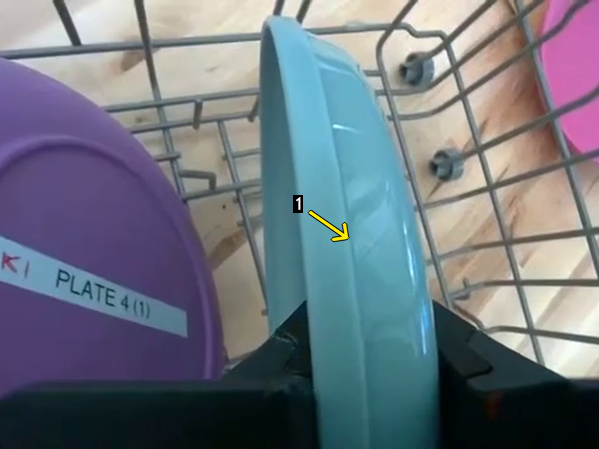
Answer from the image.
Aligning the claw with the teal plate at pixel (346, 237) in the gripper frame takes 0.006 metres to the left and 0.032 metres up.
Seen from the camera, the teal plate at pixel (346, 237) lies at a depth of 0.065 metres.
